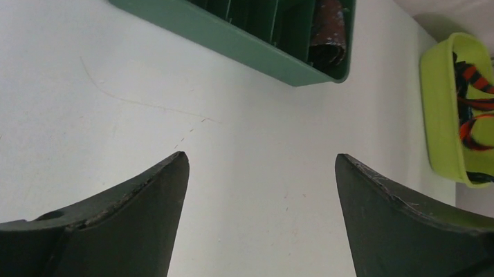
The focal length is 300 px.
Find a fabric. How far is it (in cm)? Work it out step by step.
Pixel: (327, 50)
Edges: (312, 31), (345, 36)
Size in the image = √((345 - 312)² + (36 - 31)²) = 33 px
Actual size ≈ 4.3 cm
Distance from the camera = focal length · actual size / size in the image = 300 · 4.3 / 33 = 39.1 cm
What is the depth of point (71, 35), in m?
0.280
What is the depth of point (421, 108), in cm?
69.9
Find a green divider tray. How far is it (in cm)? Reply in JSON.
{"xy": [227, 1], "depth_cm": 31.1}
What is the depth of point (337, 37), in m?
0.375
